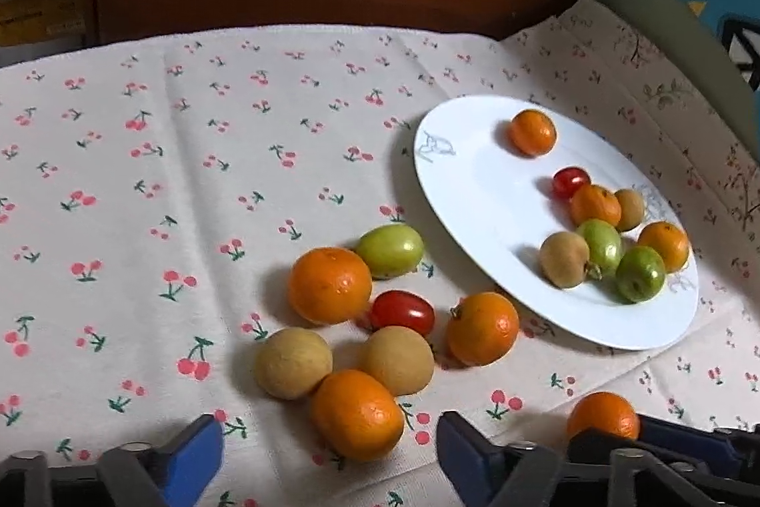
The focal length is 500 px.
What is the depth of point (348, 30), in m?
0.361
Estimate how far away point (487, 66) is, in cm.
38.3
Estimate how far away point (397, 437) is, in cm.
16.3
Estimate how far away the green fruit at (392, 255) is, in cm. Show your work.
Actual size: about 2.4 cm
Opposite edges: (378, 226), (403, 275)
Size in the image = sqrt((403 - 378)^2 + (275 - 226)^2) = 55 px
Distance from the camera = focal length * actual size / size in the image = 500 * 2.4 / 55 = 21.8 cm
